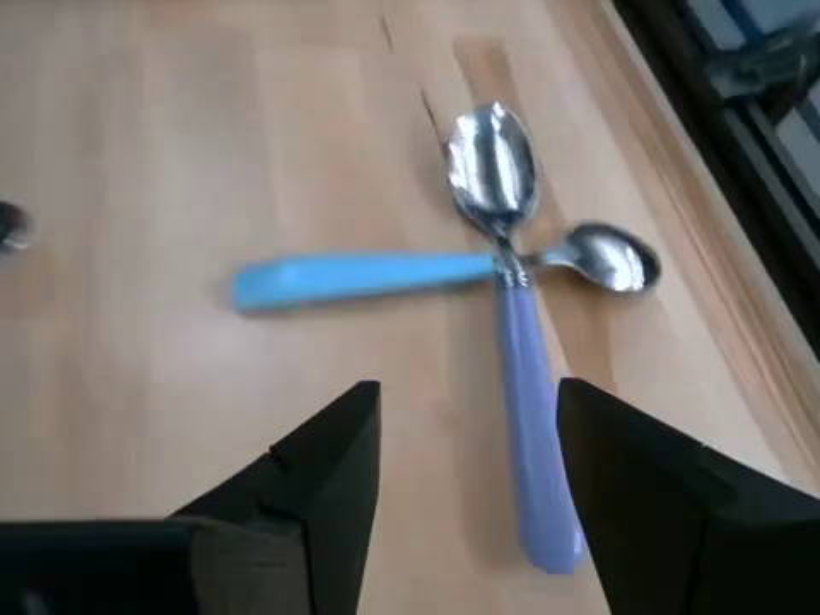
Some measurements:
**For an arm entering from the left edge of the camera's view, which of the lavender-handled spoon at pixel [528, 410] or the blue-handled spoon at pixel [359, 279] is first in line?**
The blue-handled spoon.

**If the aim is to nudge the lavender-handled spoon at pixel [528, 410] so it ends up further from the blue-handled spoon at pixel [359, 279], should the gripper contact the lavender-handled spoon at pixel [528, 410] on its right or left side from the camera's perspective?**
Left.

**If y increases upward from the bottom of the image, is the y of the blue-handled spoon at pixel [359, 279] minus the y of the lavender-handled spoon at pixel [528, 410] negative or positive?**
Positive.

